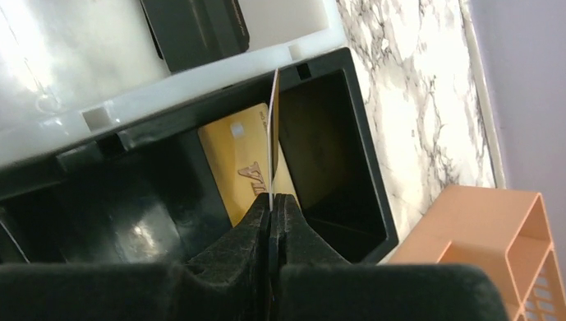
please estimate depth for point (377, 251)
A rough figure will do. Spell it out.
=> two hundred two millimetres
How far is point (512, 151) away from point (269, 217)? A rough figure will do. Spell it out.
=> four hundred sixty-two millimetres
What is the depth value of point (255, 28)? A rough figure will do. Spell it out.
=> two hundred twenty millimetres
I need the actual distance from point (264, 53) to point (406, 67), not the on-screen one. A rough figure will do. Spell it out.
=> two hundred twenty-six millimetres
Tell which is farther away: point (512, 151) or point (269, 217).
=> point (512, 151)
